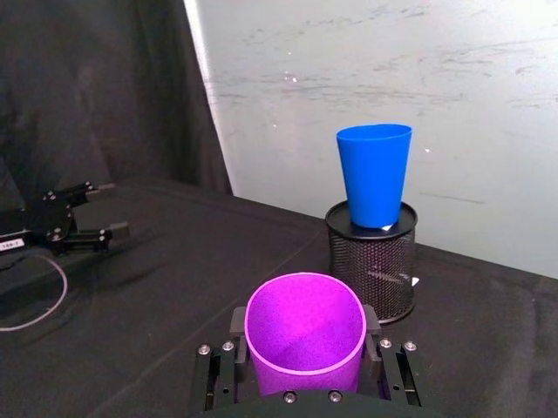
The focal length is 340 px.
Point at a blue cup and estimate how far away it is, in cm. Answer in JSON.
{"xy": [372, 150], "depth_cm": 26.8}
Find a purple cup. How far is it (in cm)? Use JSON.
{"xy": [305, 321], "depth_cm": 17.1}
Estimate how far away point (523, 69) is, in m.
0.512
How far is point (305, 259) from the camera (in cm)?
44.8
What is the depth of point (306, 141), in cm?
86.6
